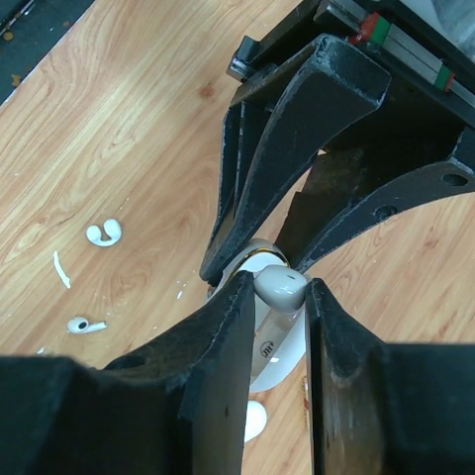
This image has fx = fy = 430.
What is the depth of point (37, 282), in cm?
35.7
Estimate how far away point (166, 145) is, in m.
0.396
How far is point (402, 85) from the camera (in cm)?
11.6
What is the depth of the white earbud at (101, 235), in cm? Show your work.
True size ~ 2.9 cm
Edge pixels: (88, 240), (121, 228)
Size in the image = sqrt((121 - 88)**2 + (240 - 228)**2) = 35 px
Depth = focal length * true size / size in the image = 430 * 2.9 / 35 = 35.6 cm
